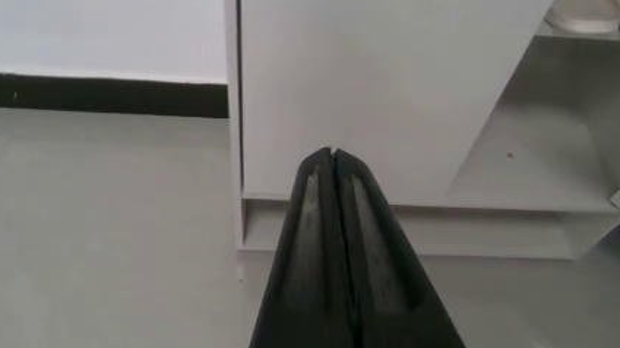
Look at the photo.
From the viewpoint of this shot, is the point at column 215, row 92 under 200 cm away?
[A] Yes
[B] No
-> [A] Yes
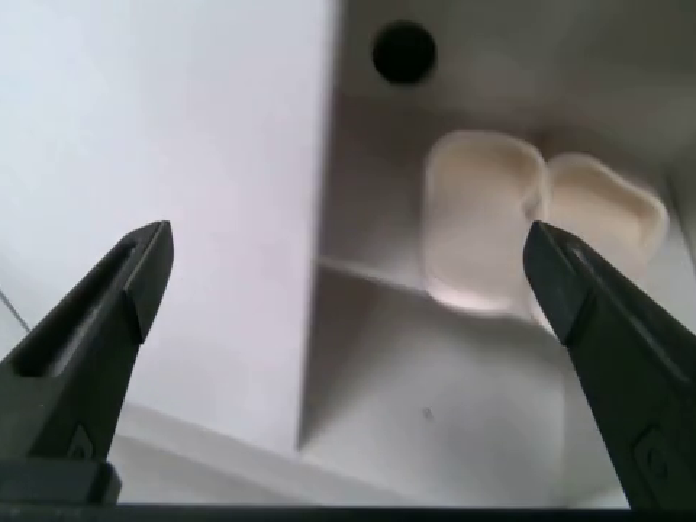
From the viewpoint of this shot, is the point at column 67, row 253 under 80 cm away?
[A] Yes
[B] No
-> [A] Yes
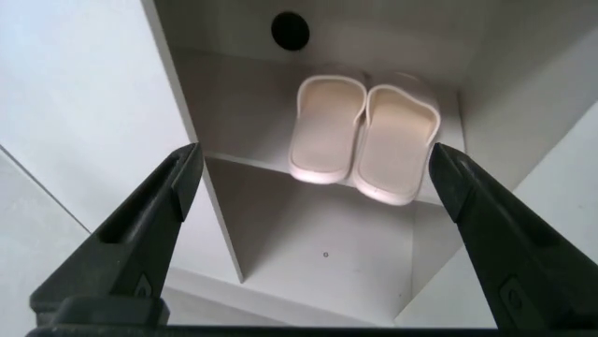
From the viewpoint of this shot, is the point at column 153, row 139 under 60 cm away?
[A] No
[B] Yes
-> [B] Yes
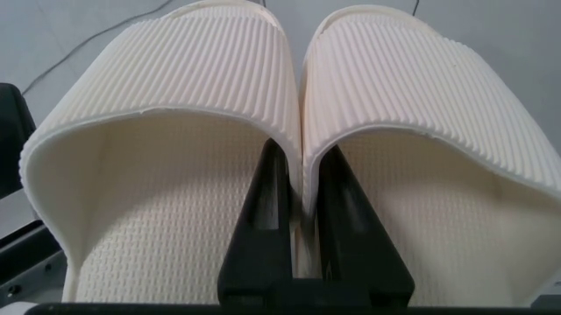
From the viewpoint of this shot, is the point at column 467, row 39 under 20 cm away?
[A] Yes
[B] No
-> [B] No
